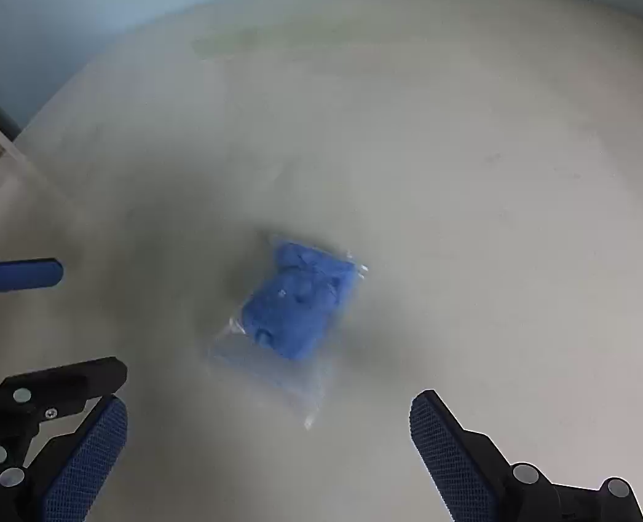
Input: Distance of the spot at pixel (0, 69) from the lens, in centimetres?
Output: 88.4
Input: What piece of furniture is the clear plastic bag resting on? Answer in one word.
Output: Table
Input: depth of the pale round table @ (509, 155)
[centimetres]
Output: 18.9
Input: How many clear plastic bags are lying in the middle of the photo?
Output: There is one clear plastic bag.
Input: Depth ordering question: the spot at pixel (339, 0) in front of the spot at pixel (363, 168) relative to the camera? True or false?
Output: False
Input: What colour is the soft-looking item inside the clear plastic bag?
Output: Bright blue
